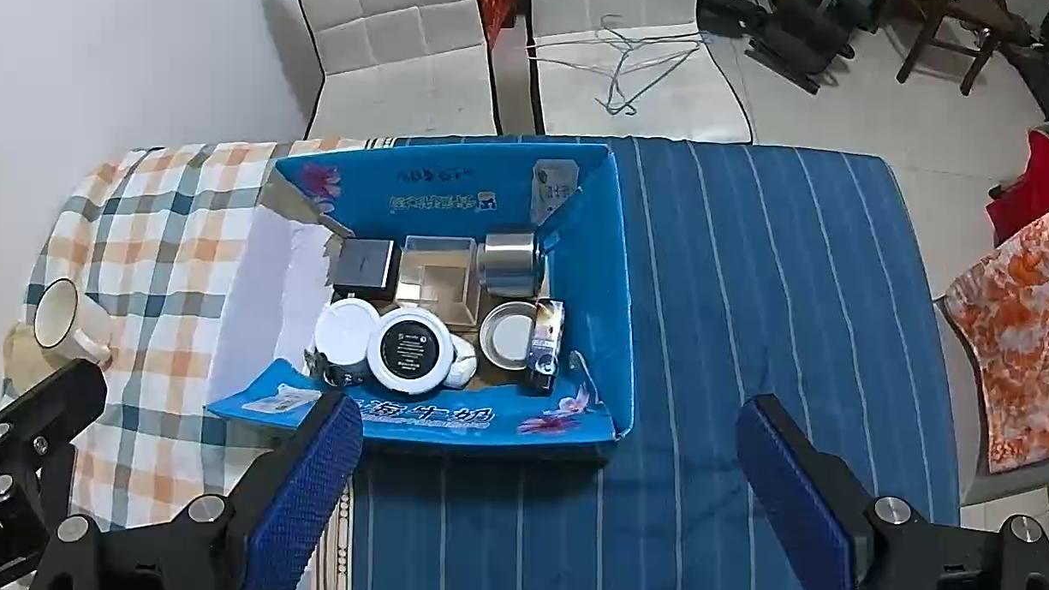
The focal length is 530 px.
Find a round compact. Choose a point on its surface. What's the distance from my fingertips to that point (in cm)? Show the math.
Where the fingertips would meet: pixel (550, 400), depth ≈ 12.9 cm
Round compact: pixel (411, 352), depth ≈ 42.1 cm
Forward = object depth − fingertip depth = 42.1 − 12.9 = 29.2 cm
Right of the fingertips ≈ -11.2 cm
Down from the fingertips ≈ 4.4 cm
Straight-line distance = √(forward² + right² + down²) = √(29.2² + (-11.2)² + 4.4²) = 31.6 cm
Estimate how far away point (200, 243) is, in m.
0.546
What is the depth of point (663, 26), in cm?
113.3
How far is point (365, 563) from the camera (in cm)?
38.5
